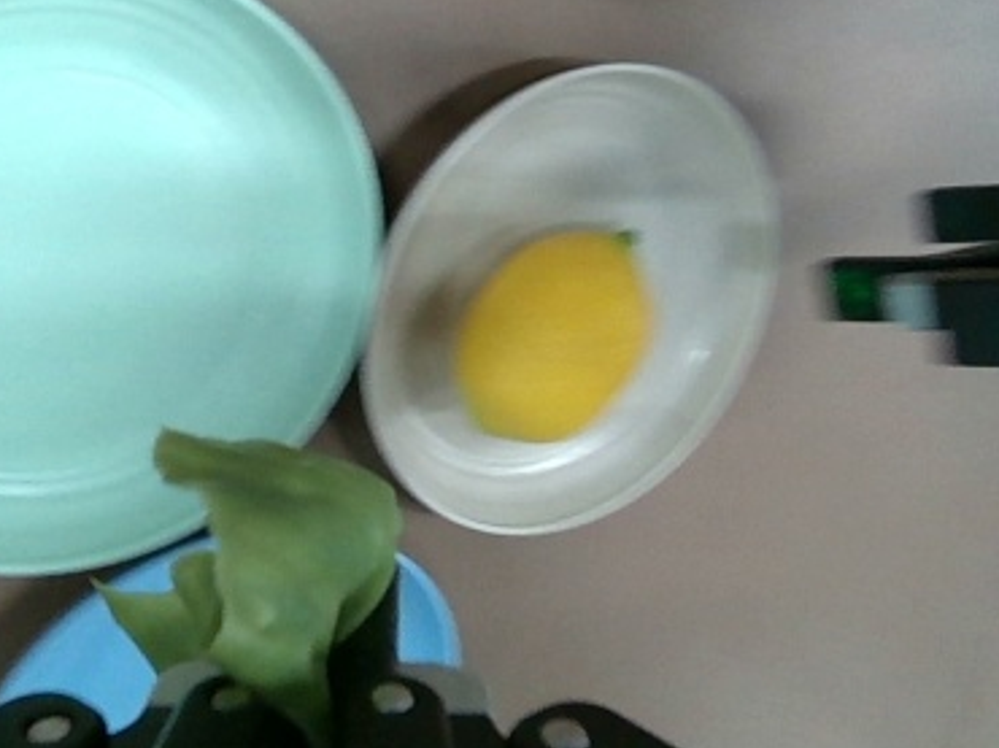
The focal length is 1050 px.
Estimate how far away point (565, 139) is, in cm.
41.0
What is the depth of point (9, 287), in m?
0.326
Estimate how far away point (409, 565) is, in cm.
42.1
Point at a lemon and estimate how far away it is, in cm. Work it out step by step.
Location: (552, 336)
Endpoints: (454, 366), (651, 308)
Size in pixels = √((651 − 454)² + (366 − 308)²) = 205 px
Actual size ≈ 7.5 cm
Depth = focal length × actual size ÷ size in pixels = 1050 × 7.5 ÷ 205 = 38.4 cm
